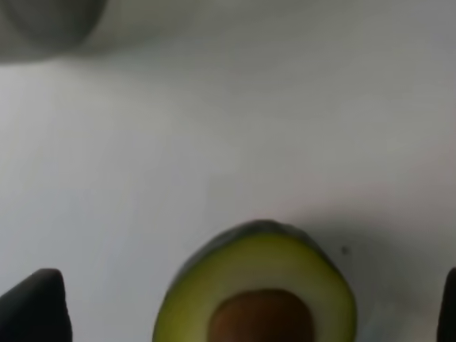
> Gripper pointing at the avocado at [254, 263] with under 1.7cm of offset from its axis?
yes
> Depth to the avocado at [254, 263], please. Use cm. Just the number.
14.1
